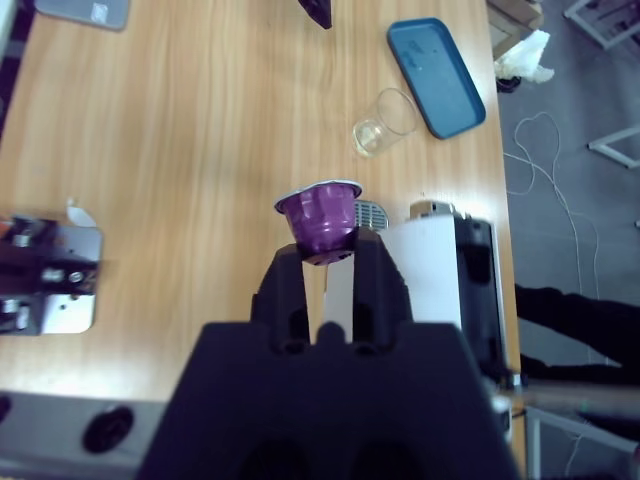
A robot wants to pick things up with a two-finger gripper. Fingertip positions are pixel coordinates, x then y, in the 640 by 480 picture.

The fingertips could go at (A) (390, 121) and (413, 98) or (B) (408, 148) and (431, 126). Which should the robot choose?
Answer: A

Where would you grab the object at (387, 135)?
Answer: [[382, 89], [419, 131]]

